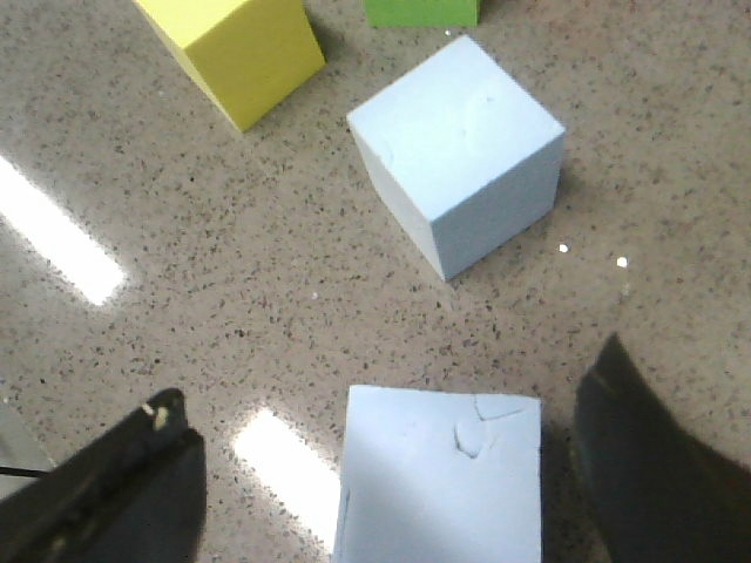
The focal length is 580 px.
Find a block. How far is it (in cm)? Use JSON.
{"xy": [462, 151], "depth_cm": 21.1}
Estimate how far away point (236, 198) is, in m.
0.296
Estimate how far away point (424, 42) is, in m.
0.309
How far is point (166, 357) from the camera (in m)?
0.270
